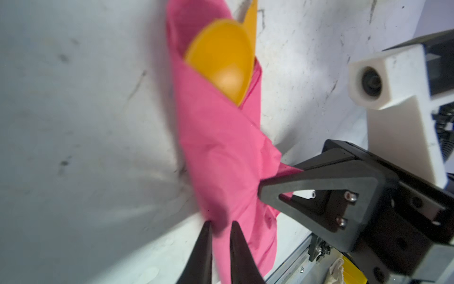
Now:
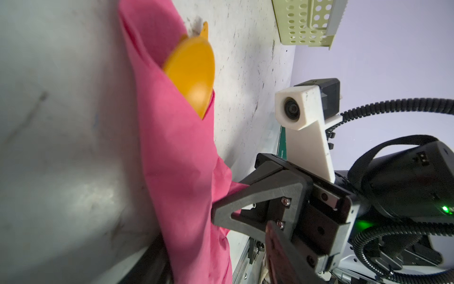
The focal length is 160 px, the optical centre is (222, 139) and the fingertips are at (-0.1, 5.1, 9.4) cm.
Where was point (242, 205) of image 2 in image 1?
[292, 189]
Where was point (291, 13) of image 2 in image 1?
out of view
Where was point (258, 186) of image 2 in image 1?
[313, 173]
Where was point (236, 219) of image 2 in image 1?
[284, 202]
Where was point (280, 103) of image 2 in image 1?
[356, 76]
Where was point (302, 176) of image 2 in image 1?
[380, 171]
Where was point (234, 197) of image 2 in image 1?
[283, 179]
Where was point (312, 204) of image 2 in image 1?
[395, 208]
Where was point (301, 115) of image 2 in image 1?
[384, 90]
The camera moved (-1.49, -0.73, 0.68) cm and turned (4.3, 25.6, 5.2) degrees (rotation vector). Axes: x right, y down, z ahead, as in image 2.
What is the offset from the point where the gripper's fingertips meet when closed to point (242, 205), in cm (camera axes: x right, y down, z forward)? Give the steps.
Match in image 1: (292, 189)
Lens distortion: small
With the camera's turn undone = (292, 189) rotated by (-4.3, -25.6, -5.2) degrees = (222, 194)
Parallax in x = 222 − 242 = -20 px
Pixels from centre = 222 − 222 = 0 px
Depth = (focal length × move right − pixels from centre × move ahead) ÷ parallax = (160 × (-1.49) − 0 × 0.68) ÷ (-20) = (-238.4 − 0) ÷ (-20) = -238.4 ÷ (-20) = 11.9 cm
Right of the camera ≈ 1.5 cm
Down from the camera ≈ 4.6 cm
From the fingertips = (right, down, depth) − fingertips = (1.5, 4.6, 11.9) − (-0.1, 5.1, 9.4) = (1.6, -0.5, 2.5) cm
Is that point where the fingertips would close? no
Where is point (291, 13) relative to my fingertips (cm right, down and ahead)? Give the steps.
Match in image 1: out of view, so can't triangulate
Estimated depth ≈ 22.0 cm
Right of the camera ≈ 9.5 cm
Down from the camera ≈ -16.3 cm
From the fingertips = (right, down, depth) − fingertips = (9.5, -16.3, 22.0) − (-0.1, 5.1, 9.4) = (9.6, -21.4, 12.6) cm
Is that point where the fingertips would close? no
